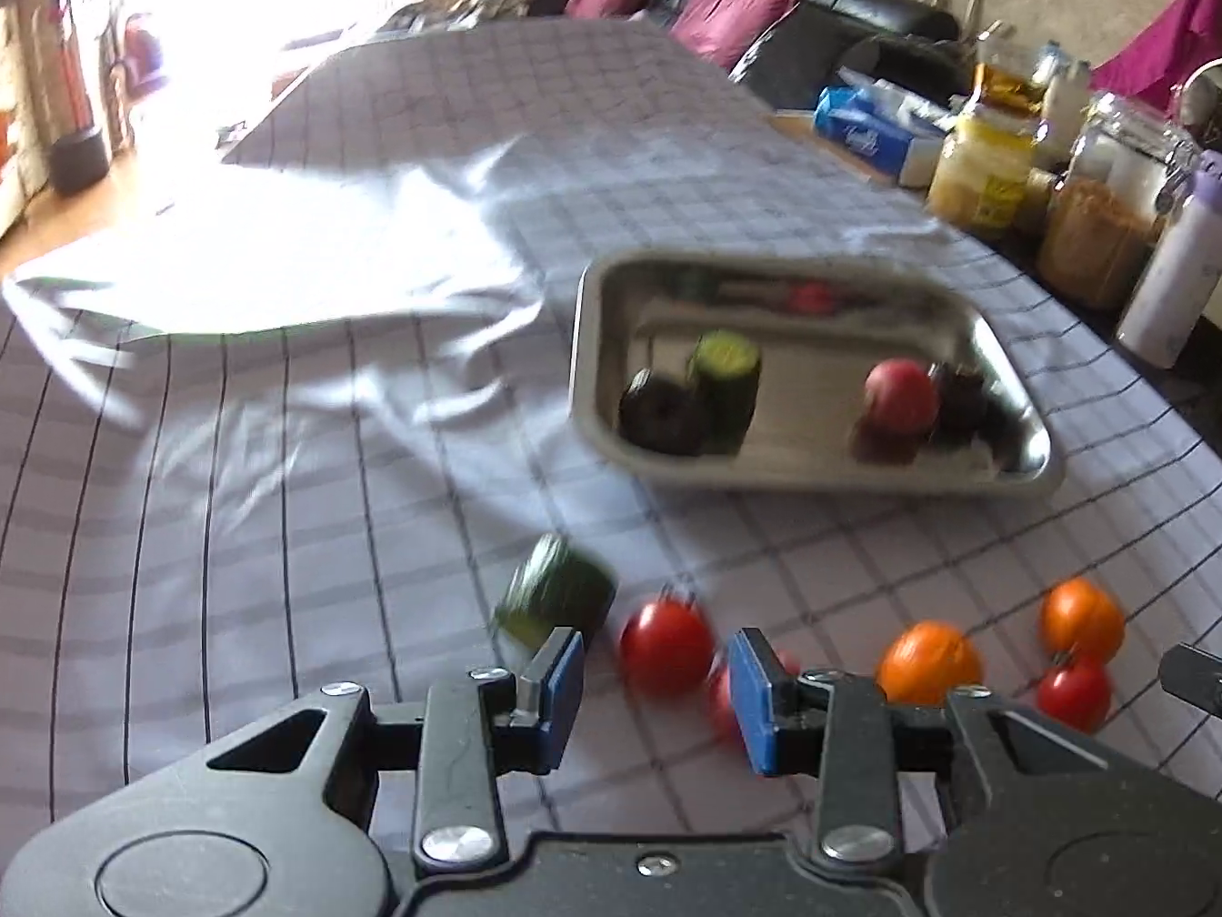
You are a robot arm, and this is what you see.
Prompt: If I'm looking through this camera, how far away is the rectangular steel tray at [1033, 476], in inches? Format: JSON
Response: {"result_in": 11.6}

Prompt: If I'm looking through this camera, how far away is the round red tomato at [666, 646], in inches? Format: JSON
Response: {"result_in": 8.8}

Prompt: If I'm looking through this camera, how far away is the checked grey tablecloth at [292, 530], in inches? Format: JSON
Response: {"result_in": 10.6}

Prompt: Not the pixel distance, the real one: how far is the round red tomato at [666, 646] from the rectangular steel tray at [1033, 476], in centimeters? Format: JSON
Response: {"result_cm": 20.1}

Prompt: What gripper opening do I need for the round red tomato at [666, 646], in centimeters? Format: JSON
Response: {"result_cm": 3.6}

